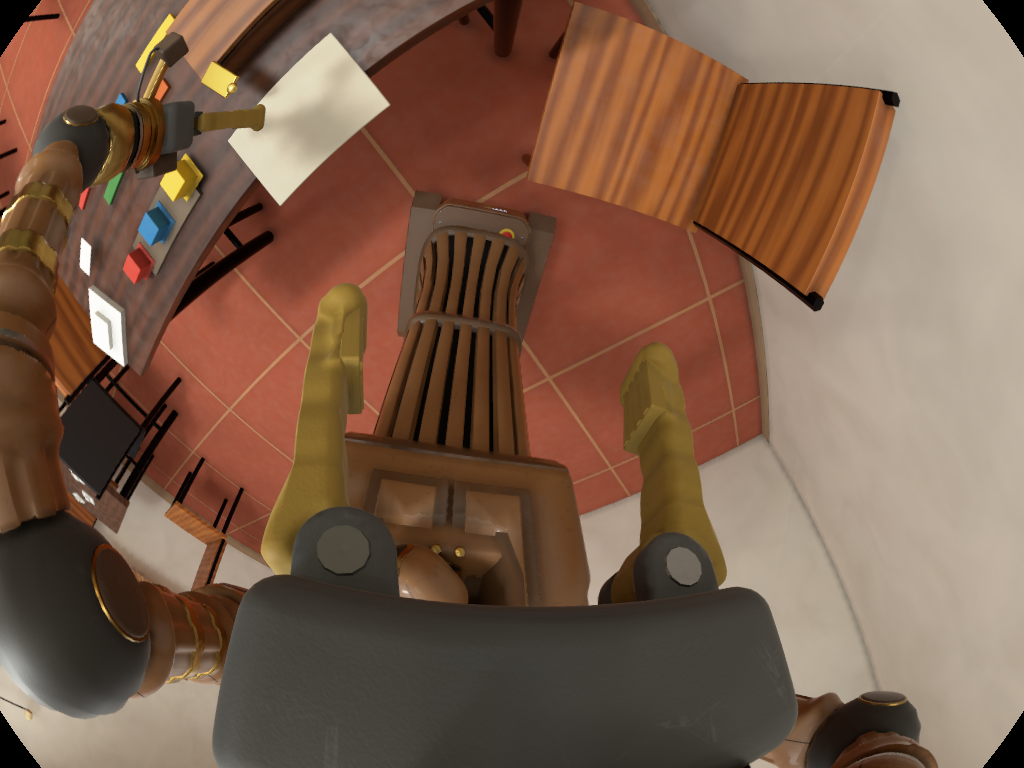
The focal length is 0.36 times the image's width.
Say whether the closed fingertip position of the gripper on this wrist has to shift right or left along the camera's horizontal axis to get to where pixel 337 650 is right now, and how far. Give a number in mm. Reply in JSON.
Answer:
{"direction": "left", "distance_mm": 17}

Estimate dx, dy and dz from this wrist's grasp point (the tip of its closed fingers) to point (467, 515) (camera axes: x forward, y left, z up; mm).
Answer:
(249, 46, -160)

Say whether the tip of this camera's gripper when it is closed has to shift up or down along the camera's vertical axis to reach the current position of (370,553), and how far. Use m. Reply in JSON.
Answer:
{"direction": "down", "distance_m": 0.043}

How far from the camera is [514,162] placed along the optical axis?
1051mm

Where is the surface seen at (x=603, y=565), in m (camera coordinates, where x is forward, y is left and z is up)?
(2.049, -0.572, -1.135)

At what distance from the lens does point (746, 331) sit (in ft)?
4.914

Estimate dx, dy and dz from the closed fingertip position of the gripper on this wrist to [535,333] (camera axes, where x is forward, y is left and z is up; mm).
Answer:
(1342, -98, 190)

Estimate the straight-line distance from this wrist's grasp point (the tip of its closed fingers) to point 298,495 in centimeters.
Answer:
9.3

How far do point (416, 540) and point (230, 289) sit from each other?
1.547m

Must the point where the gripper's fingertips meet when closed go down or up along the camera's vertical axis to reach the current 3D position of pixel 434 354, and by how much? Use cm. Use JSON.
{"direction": "up", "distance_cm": 4.0}

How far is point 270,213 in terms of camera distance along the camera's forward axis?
106.7cm

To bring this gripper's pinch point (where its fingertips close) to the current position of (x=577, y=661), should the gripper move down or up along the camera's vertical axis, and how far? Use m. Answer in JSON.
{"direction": "down", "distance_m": 0.050}

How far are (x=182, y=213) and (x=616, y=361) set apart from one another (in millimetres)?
1580

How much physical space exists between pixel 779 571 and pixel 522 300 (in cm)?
190.0

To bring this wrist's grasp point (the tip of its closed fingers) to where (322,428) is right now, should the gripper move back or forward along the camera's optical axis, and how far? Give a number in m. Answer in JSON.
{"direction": "back", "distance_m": 0.063}

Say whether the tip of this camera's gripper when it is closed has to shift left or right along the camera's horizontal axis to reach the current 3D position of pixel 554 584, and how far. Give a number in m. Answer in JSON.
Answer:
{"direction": "right", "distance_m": 0.048}

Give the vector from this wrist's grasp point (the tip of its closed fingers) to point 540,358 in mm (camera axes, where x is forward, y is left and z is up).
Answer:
(1422, -124, 93)

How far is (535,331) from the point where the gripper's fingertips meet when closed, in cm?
135.4

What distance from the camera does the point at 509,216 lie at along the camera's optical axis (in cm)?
99.8

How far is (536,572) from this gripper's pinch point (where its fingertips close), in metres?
0.302
